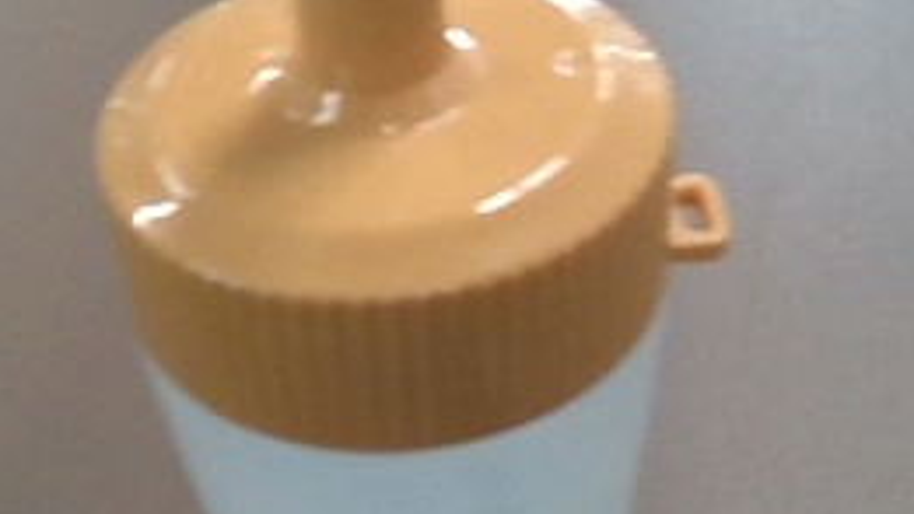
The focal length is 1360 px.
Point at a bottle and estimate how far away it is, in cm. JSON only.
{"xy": [397, 211], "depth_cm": 10.7}
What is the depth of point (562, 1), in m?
0.131
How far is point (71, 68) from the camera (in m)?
0.424
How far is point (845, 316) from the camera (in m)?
0.309
